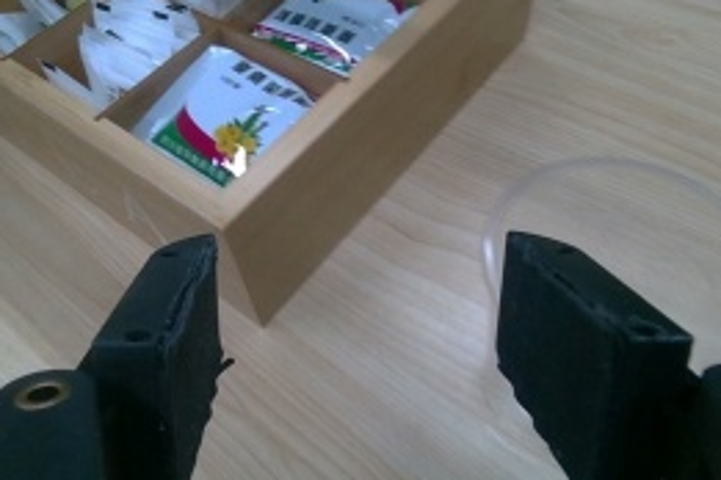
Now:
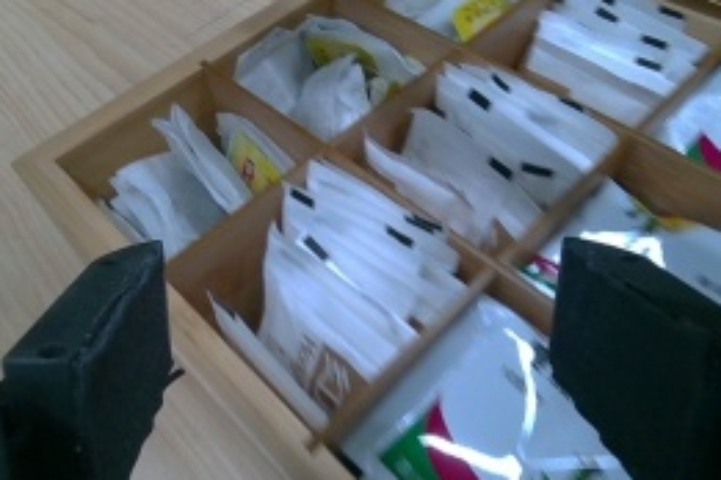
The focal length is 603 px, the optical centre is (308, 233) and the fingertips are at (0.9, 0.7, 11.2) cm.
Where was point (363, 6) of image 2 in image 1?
out of view
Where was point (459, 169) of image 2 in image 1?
out of view
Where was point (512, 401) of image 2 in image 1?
[224, 92]
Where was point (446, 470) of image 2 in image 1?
[186, 131]
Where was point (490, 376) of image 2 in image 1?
[213, 84]
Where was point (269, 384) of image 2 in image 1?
[76, 98]
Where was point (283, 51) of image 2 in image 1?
out of view
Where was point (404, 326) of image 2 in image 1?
[161, 62]
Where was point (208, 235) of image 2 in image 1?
[40, 35]
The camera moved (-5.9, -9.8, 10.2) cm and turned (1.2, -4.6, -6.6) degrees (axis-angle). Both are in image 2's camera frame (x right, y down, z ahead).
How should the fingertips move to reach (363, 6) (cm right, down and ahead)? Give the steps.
Same point in image 1: out of view, so can't triangulate
Depth by eye ≈ 24.7 cm
Right of the camera = (x - centre x) · depth / focal length = (363 - 308) · 24.7 / 603 = 2.3 cm
Down from the camera = (y - centre y) · depth / focal length = (6 - 233) · 24.7 / 603 = -9.3 cm
Offset = (right, down, depth) - fingertips = (2.3, -9.3, 24.7) - (0.9, 0.7, 11.2) = (1.4, -10.0, 13.5) cm
Between the fingers? no
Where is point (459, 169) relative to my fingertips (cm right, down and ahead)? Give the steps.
Same point in image 1: out of view, so can't triangulate
Depth by eye ≈ 19.4 cm
Right of the camera = (x - centre x) · depth / focal length = (459 - 308) · 19.4 / 603 = 4.9 cm
Down from the camera = (y - centre y) · depth / focal length = (169 - 233) · 19.4 / 603 = -2.1 cm
Offset = (right, down, depth) - fingertips = (4.9, -2.1, 19.4) - (0.9, 0.7, 11.2) = (4.0, -2.8, 8.2) cm
Between the fingers? no
